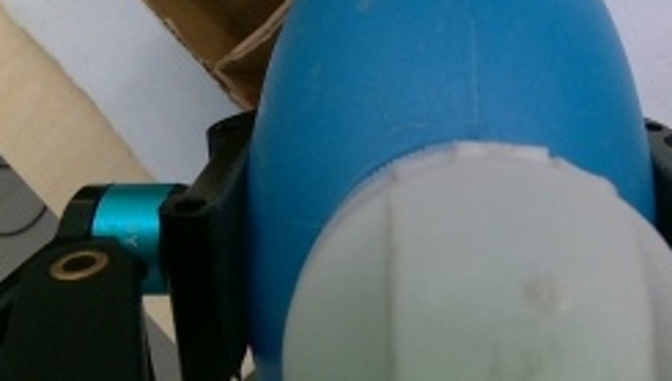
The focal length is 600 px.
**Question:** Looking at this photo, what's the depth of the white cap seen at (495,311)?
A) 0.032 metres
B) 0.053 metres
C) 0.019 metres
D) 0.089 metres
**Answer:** B)

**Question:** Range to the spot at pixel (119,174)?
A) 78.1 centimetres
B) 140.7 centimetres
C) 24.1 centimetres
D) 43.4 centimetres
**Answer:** D)

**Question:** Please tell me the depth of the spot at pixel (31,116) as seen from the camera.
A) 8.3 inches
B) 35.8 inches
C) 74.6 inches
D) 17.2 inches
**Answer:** D)

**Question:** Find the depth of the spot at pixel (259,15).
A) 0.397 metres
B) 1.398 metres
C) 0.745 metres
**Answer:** A)

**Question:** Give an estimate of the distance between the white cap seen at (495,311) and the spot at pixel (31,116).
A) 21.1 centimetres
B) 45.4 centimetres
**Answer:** B)

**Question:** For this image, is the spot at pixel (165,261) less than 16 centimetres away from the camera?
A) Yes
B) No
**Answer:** A)

